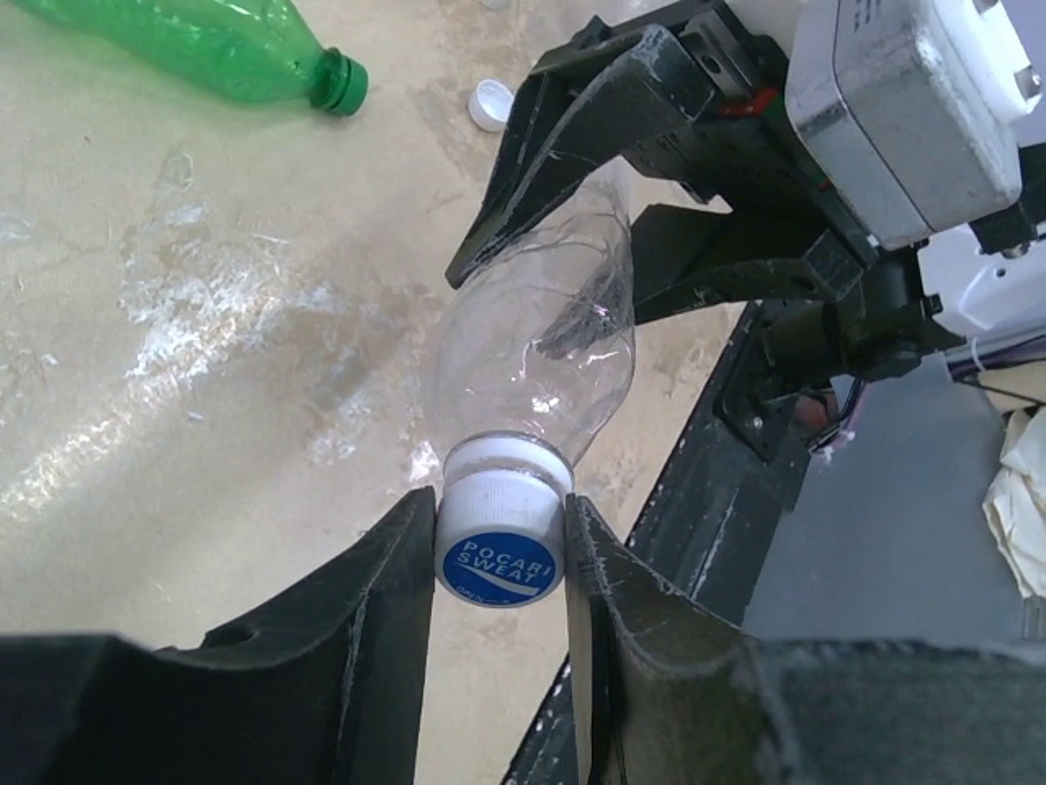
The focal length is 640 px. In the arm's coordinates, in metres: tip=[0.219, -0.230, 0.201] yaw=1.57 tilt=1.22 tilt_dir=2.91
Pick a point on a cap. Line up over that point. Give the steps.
Cap: at (499, 527)
Where the gripper would land: (498, 502)
Error right in the image ~ -0.006 m
Error up in the image ~ -0.007 m
Image right, in the arm's axes = (cos(yaw), sin(yaw)) = (cos(1.57), sin(1.57)) = (0.001, 1.000)
Image up, in the arm's axes = (-sin(yaw), cos(yaw)) = (-1.000, 0.001)
Move = error right * image right + error up * image up = -0.006 * (0.001, 1.000) + (-0.007) * (-1.000, 0.001) = (0.007, -0.006) m
Target = tip + move = (0.219, -0.230) + (0.007, -0.006) = (0.226, -0.236) m
Distance to move = sqrt(0.007**2 + (-0.006)**2) = 0.009 m
Already lined up (within 0.02 m)? 0.009 < 0.02, so yes
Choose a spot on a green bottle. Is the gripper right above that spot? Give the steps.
Green bottle: at (252, 49)
Where the gripper would land: (498, 502)
Error right in the image ~ -0.058 m
Error up in the image ~ 0.233 m
Image right, in the arm's axes = (cos(yaw), sin(yaw)) = (cos(1.57), sin(1.57)) = (0.001, 1.000)
Image up, in the arm's axes = (-sin(yaw), cos(yaw)) = (-1.000, 0.001)
Move = error right * image right + error up * image up = -0.058 * (0.001, 1.000) + 0.233 * (-1.000, 0.001) = (-0.233, -0.058) m
Target = tip + move = (0.219, -0.230) + (-0.233, -0.058) = (-0.014, -0.288) m
Distance to move = sqrt((-0.233)**2 + (-0.058)**2) = 0.240 m
Lined up (within 0.02 m)? 0.240 >= 0.02, so no
